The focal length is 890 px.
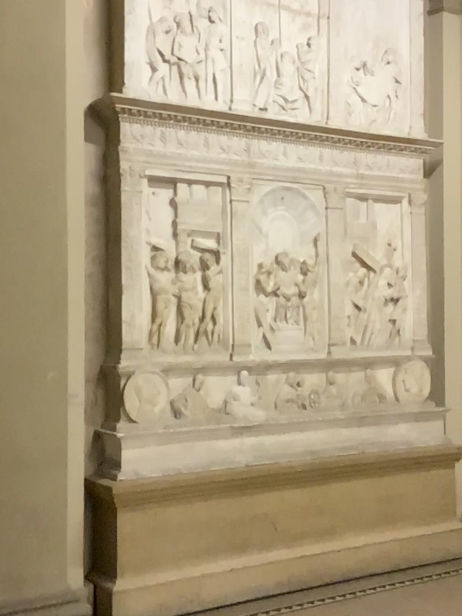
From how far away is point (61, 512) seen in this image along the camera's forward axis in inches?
182

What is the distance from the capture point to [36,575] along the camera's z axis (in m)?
4.52

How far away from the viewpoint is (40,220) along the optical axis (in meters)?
4.58

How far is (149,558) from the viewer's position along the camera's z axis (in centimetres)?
492

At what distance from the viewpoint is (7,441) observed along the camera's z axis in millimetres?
4453

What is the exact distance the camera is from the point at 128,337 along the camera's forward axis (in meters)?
4.96

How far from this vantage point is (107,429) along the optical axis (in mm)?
4940

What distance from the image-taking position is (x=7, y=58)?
14.7 ft

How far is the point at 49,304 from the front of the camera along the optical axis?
4609mm
